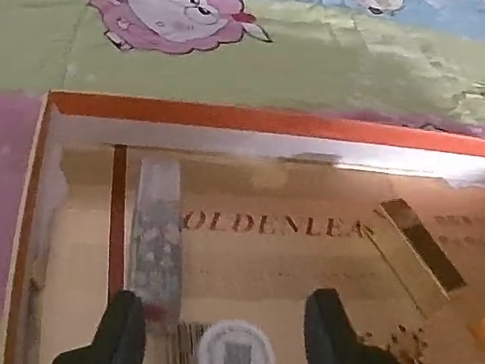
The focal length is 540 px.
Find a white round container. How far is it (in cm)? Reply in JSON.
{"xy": [232, 356], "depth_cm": 18.4}
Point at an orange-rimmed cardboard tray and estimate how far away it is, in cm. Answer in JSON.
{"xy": [295, 125], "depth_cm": 26.3}
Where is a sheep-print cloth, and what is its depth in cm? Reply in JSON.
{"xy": [235, 46], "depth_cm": 34.8}
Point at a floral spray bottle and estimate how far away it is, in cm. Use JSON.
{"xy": [153, 234], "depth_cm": 20.3}
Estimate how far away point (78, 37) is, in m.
0.320
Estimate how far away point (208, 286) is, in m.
0.218
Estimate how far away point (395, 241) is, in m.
0.241
